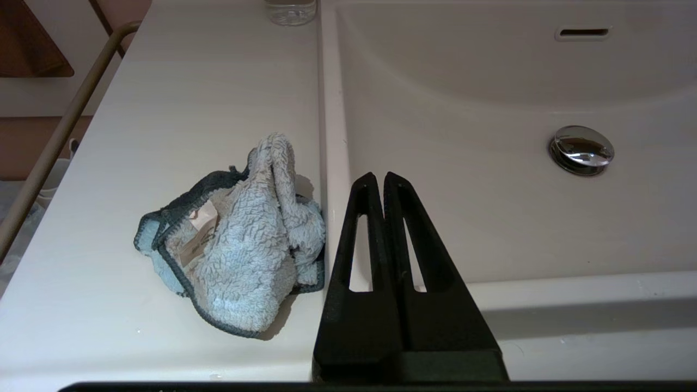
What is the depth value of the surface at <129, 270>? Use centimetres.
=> 25.5 cm.
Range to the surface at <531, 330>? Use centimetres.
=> 21.7 cm.
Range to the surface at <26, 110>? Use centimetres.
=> 62.3 cm.
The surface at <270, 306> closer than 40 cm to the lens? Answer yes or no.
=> Yes.
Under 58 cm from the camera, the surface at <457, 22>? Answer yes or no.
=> Yes.
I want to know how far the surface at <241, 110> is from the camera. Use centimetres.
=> 36.5 cm.
